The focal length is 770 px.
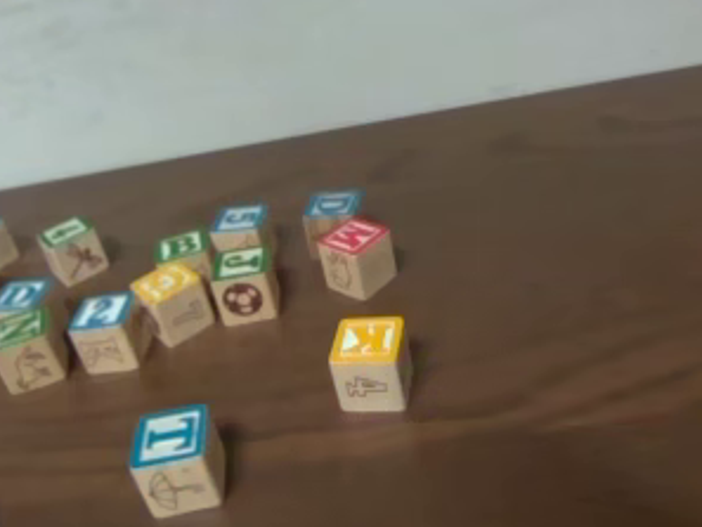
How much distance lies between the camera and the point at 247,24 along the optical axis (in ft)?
1.879

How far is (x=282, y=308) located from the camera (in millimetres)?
428

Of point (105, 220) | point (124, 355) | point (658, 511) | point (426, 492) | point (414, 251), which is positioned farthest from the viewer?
point (105, 220)

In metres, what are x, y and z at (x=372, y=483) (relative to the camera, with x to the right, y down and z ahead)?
(0.009, 0.089, 0.315)

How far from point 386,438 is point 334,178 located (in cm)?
25.7

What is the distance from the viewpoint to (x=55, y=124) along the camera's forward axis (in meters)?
0.614

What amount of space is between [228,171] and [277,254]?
0.145m

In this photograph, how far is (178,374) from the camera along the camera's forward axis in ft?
1.302

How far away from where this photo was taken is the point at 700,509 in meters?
0.277

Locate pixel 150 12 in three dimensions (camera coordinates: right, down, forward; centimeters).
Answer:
(-15.0, -18.7, 56.8)

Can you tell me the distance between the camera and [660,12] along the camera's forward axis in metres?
0.571

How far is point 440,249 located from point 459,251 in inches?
0.47

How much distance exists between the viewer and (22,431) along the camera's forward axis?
382mm

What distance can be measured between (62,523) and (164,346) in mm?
114

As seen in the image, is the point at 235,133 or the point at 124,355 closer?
the point at 124,355

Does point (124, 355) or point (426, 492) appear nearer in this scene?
point (426, 492)

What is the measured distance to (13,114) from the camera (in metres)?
0.610

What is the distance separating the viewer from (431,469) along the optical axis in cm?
31.5

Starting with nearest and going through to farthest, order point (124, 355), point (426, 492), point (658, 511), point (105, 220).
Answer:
1. point (658, 511)
2. point (426, 492)
3. point (124, 355)
4. point (105, 220)

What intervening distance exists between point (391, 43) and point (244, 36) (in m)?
0.111

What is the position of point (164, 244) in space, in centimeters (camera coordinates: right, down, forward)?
(-10.9, -1.1, 45.0)

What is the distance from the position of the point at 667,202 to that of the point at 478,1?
219 millimetres

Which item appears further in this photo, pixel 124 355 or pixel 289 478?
pixel 124 355
